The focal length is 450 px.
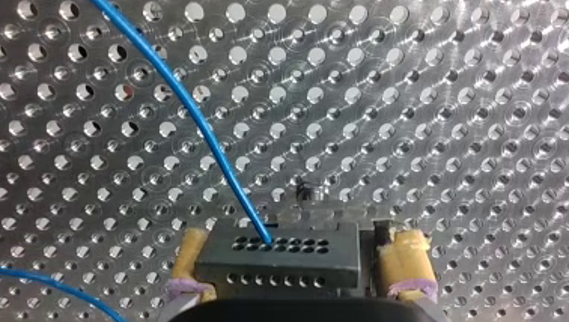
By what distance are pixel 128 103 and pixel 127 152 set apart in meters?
0.029

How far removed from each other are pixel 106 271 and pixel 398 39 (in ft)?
0.730

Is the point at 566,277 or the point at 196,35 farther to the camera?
the point at 566,277

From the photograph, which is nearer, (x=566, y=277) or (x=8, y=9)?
(x=8, y=9)

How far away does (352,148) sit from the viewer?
255 mm

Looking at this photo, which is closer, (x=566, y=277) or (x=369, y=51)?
(x=369, y=51)

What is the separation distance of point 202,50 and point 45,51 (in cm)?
7.8

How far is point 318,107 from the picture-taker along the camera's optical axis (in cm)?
24.6

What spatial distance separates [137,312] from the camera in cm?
30.1

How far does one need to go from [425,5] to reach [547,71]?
0.252 ft

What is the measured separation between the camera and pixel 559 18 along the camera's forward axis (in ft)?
0.748

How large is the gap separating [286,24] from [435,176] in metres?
0.122

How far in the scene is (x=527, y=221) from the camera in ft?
0.904

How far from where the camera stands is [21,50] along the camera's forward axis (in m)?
0.234

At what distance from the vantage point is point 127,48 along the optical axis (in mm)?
234

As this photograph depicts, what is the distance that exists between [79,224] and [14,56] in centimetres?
10.1

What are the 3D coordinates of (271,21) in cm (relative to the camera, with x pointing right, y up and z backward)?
(-0.6, 6.9, -22.8)

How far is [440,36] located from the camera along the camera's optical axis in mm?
231

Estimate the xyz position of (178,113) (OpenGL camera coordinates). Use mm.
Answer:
(-57, 25, -247)

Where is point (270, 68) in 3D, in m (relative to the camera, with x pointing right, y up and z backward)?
(-0.007, 0.048, -0.237)

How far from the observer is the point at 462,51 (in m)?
0.234
